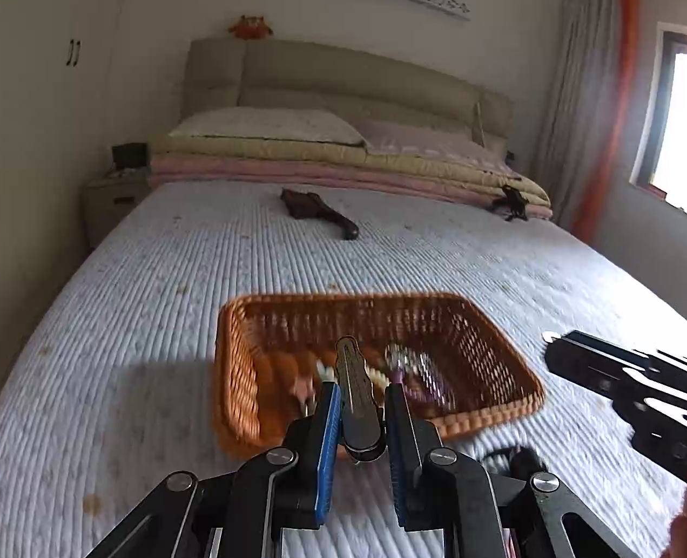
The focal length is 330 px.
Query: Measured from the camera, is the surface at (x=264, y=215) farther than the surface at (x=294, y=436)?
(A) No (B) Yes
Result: (B) Yes
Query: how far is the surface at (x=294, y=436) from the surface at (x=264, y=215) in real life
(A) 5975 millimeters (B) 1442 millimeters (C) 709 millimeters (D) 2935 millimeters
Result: (C) 709 millimeters
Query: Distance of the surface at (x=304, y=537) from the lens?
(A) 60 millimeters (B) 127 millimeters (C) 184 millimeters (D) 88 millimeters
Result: (C) 184 millimeters
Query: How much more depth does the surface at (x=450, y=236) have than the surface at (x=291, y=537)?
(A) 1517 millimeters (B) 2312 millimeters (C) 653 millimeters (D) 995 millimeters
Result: (C) 653 millimeters
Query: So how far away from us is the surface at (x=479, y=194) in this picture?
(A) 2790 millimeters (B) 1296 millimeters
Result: (B) 1296 millimeters
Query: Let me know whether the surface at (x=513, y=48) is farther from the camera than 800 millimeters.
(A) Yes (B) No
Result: (A) Yes
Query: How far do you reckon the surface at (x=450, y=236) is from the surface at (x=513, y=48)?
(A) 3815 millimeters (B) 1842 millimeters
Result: (B) 1842 millimeters
